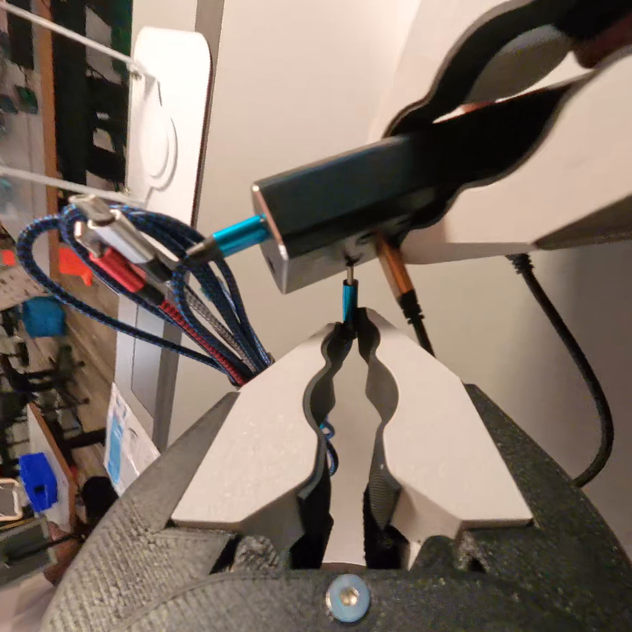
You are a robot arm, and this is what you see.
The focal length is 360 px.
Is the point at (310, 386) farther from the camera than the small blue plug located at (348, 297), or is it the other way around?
the small blue plug located at (348, 297)
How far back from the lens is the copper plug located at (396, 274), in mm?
133 millimetres
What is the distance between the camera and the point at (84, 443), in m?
2.247 metres
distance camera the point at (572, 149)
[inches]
3.2 inches
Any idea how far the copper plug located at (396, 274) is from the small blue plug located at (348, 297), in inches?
0.8 inches
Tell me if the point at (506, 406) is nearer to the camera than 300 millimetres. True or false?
true
